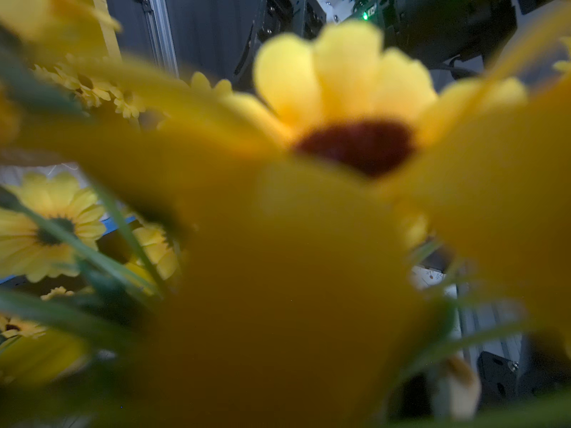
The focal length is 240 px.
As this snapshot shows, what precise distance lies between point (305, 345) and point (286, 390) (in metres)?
0.010

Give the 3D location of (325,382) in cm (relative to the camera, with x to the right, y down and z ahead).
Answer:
(0.9, 3.4, 5.2)

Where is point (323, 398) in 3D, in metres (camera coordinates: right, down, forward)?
(0.009, 0.038, 0.052)

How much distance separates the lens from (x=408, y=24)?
0.506 feet

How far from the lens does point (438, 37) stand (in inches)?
5.79

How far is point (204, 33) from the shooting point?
0.547 meters

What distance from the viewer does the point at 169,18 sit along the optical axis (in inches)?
22.43

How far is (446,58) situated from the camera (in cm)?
15.1

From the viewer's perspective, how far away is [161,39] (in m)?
0.581

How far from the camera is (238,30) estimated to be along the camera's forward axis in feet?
1.657

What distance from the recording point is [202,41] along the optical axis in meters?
0.557

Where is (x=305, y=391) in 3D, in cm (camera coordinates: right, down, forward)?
(0.5, 3.6, 5.2)

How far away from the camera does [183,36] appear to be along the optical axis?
0.574 meters
